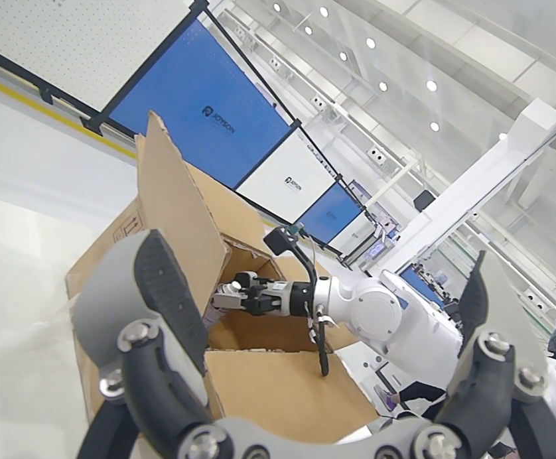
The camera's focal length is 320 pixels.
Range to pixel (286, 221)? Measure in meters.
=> The distance from the camera to pixel (286, 221) is 4.790 m.
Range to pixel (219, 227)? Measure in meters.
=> The distance from the camera to pixel (219, 227) is 0.539 m.
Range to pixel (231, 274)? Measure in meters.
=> The distance from the camera to pixel (231, 274) is 0.601 m.
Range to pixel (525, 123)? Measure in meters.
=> The distance from the camera to pixel (525, 123) is 6.438 m.
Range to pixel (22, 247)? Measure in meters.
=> The distance from the camera to pixel (22, 247) is 0.453 m.
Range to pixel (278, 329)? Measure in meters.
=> The distance from the camera to pixel (278, 329) is 0.627 m.
